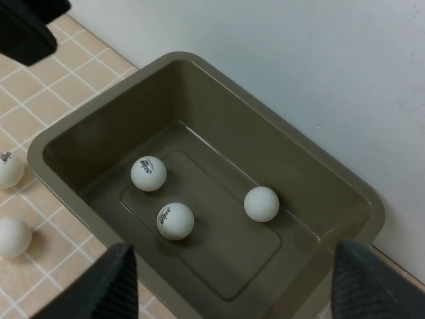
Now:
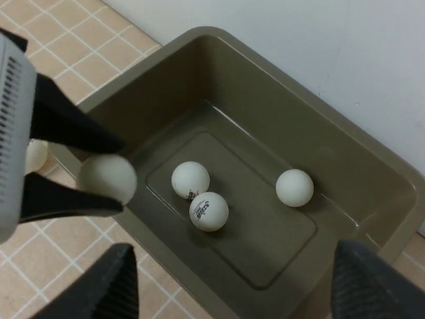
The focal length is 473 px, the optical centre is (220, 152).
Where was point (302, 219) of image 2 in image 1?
[269, 233]
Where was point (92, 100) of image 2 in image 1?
[70, 119]
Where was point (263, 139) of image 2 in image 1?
[233, 158]
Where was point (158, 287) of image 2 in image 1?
hidden
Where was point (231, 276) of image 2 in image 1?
[201, 287]
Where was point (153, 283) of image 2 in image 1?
hidden
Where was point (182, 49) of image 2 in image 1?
[157, 73]
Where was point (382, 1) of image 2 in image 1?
[339, 35]
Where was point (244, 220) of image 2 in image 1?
[214, 235]
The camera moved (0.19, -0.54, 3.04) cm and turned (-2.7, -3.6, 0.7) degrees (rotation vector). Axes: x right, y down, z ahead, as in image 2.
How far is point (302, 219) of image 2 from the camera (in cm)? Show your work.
Same point in image 1: (269, 233)
Lens distortion: small
Corrected for the turn = (269, 233) rotated by (2.7, 3.6, -0.7) degrees = (300, 210)
Shift in y = 210 - 219 = -9 px, too small to triangulate
Depth ~ 51.2 cm
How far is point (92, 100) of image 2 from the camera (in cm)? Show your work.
Same point in image 1: (70, 119)
Lens distortion: small
Corrected for the turn = (70, 119) rotated by (2.7, 3.6, -0.7) degrees = (101, 99)
Shift in x = 101 - 92 = 9 px, too small to triangulate
Depth ~ 45.9 cm
